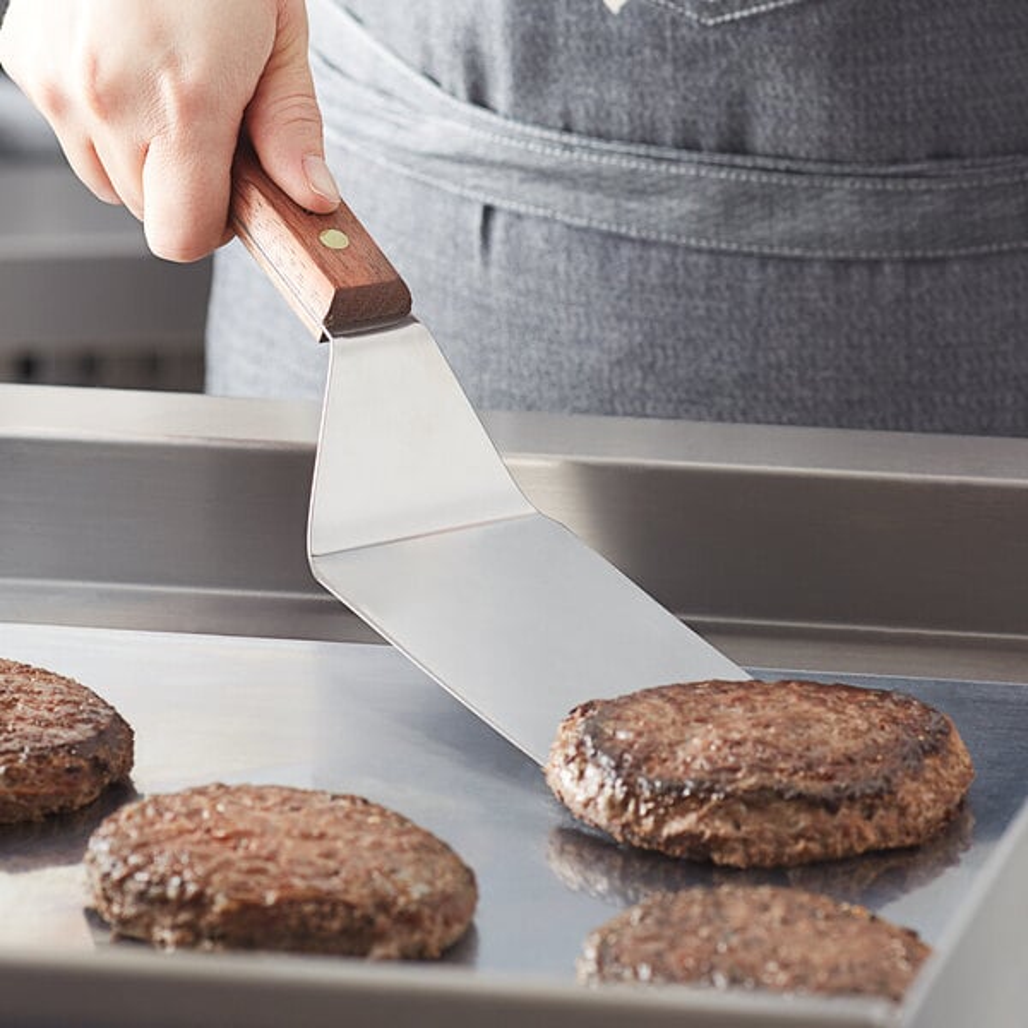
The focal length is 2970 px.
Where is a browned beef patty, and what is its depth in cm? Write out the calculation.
Location: (761, 771)
Edges: (549, 768), (970, 771)
Size in the image = √((970 - 549)² + (771 - 768)²) = 421 px
Real size ≈ 9.9 cm
Depth = focal length × real size / size in the image = 2970 × 9.9 / 421 = 69.8 cm
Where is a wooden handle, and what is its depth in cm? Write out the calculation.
Location: (316, 256)
Edges: (232, 180), (393, 322)
Size in the image = √((393 - 232)² + (322 - 180)²) = 215 px
Real size ≈ 5.8 cm
Depth = focal length × real size / size in the image = 2970 × 5.8 / 215 = 80.1 cm
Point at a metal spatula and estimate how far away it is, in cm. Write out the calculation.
Location: (444, 506)
Edges: (233, 182), (578, 701)
Size in the image = √((578 - 233)² + (701 - 182)²) = 623 px
Real size ≈ 16.4 cm
Depth = focal length × real size / size in the image = 2970 × 16.4 / 623 = 78.2 cm
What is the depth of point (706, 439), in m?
0.861
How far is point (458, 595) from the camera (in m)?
0.769
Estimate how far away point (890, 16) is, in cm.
93.6
